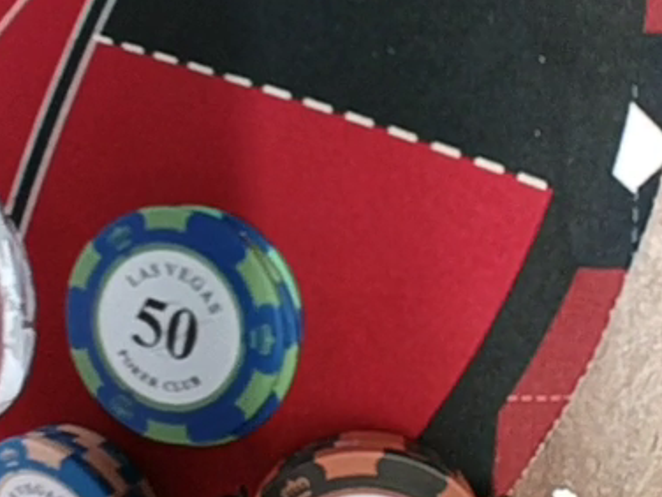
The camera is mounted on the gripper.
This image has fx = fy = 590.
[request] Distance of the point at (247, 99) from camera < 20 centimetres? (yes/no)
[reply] yes
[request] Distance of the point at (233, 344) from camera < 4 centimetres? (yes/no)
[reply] no
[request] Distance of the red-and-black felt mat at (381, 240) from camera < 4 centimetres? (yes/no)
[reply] no
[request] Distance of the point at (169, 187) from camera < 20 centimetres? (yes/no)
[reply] yes
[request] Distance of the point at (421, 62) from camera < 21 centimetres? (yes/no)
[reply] yes
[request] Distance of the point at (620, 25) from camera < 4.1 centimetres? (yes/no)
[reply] no
